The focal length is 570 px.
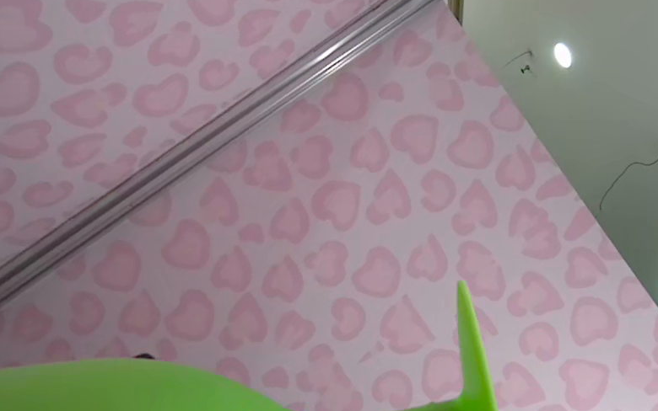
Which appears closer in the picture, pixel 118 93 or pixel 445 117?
pixel 118 93

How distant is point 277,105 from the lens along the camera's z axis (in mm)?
910

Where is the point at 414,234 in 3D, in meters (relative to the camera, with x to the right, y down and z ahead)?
(0.133, 0.043, 0.846)

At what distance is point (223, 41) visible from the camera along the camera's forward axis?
0.801 meters

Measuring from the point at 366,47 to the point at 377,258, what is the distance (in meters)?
0.304

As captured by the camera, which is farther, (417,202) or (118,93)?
(417,202)

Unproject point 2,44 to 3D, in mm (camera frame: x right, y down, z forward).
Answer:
(-302, -137, 645)

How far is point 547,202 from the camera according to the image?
32.41 inches

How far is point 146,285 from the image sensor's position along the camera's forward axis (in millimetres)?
894

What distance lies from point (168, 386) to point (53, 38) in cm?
58.1

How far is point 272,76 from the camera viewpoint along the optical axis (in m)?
0.899

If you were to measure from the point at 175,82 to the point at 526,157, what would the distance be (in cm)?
49.6

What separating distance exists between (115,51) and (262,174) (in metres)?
0.254

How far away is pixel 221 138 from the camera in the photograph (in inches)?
35.68

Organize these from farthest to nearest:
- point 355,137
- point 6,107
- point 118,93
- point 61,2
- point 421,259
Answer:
point 355,137
point 421,259
point 118,93
point 6,107
point 61,2

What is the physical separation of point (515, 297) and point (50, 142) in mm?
626

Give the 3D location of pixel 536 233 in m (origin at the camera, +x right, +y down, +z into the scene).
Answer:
(0.313, 0.039, 0.815)

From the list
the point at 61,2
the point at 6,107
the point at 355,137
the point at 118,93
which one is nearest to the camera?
the point at 61,2

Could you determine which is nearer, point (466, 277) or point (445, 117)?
point (466, 277)

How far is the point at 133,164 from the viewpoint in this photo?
0.887m

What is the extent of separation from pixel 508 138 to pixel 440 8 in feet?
0.724

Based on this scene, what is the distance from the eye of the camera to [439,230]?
841 millimetres

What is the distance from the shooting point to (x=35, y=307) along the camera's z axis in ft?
2.993
